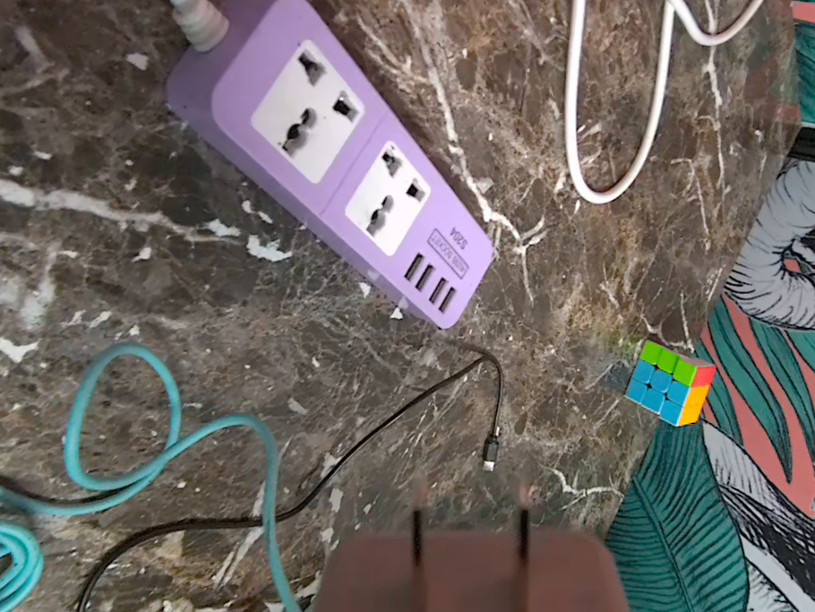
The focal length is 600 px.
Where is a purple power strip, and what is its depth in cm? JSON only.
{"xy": [301, 124], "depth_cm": 21.1}
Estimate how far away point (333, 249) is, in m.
0.265
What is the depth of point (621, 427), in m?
0.607
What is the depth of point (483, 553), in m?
0.080
